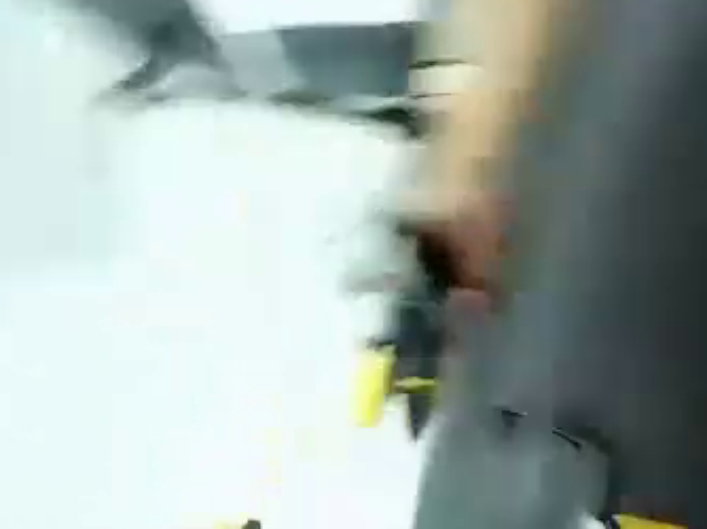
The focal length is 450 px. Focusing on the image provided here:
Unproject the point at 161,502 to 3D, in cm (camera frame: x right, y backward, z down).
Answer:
(-24.0, -44.2, 26.8)

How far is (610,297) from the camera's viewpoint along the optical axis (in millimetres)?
260

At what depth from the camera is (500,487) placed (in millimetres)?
336

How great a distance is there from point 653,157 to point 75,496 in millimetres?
635

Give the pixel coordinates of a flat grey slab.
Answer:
(333, 60)

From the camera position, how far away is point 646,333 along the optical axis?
208mm

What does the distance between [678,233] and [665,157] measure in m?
0.061

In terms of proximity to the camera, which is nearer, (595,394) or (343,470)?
(595,394)

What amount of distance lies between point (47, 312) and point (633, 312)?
3.388 feet

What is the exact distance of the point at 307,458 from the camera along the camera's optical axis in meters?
0.630

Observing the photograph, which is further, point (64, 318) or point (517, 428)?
point (64, 318)

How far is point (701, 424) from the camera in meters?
0.141

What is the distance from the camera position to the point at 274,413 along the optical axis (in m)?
0.729

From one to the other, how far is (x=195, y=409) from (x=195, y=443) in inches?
3.54

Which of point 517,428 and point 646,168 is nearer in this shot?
point 646,168

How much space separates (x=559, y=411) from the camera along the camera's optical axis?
0.282 m

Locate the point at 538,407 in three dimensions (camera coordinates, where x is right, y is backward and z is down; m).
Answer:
(0.145, -0.318, 0.112)

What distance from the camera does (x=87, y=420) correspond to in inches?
21.30
